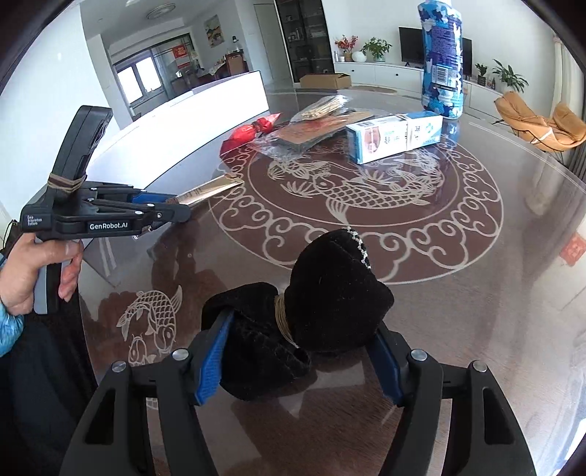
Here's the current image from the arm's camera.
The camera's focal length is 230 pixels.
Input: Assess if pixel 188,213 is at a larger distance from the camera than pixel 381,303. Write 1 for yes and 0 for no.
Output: 1
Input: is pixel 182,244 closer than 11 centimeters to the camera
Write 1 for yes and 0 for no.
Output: 0
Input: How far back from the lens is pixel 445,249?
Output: 14.4 centimeters
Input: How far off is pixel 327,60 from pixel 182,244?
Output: 351.7 centimeters
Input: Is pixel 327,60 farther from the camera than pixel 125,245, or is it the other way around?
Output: pixel 327,60
